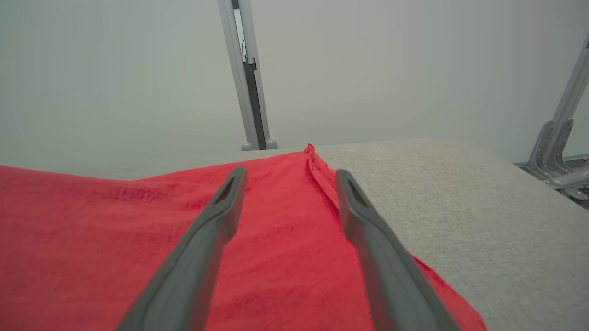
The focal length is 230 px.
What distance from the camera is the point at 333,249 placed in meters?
0.204

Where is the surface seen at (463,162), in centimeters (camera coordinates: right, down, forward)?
(25.0, -2.9, 33.3)

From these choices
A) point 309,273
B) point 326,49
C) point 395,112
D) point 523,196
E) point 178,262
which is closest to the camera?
point 178,262

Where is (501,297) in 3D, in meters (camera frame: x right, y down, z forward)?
(0.155, 0.087, 0.163)

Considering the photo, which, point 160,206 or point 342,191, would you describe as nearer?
point 342,191

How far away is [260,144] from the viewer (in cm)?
79.0

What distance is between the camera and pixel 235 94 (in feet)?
2.274

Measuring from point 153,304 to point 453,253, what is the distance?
22.9cm

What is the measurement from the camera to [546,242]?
0.652 feet

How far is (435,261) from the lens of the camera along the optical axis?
192 millimetres

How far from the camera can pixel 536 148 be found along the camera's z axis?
78.7 cm

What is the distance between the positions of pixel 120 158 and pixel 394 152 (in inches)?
35.13

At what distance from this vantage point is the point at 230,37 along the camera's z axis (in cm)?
61.9

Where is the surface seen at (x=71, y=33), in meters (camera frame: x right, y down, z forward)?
(-0.632, -0.419, 0.596)

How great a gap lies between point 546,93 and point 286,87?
0.845 metres

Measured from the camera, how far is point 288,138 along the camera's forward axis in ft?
2.556

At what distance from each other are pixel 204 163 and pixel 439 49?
2.332 ft

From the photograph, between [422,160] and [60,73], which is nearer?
[422,160]

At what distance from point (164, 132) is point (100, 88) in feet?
0.710

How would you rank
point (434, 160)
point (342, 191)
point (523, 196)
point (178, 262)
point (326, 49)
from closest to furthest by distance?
1. point (178, 262)
2. point (342, 191)
3. point (523, 196)
4. point (434, 160)
5. point (326, 49)

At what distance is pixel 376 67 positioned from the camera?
0.662 metres

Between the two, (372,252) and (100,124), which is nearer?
(372,252)

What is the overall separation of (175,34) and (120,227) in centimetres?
60.2
